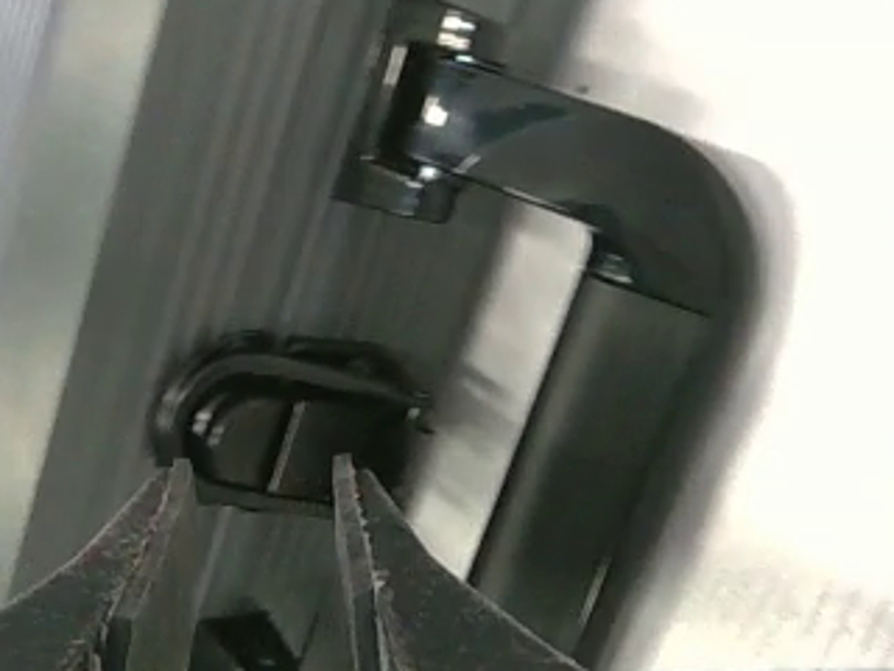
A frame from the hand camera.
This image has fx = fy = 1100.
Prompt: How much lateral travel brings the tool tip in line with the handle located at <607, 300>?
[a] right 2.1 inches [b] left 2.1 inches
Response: a

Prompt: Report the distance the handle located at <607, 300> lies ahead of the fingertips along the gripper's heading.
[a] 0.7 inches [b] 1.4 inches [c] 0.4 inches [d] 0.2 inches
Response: b

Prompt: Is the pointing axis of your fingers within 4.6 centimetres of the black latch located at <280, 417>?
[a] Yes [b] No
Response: a

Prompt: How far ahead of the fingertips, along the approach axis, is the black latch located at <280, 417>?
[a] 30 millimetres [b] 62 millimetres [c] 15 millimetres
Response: a

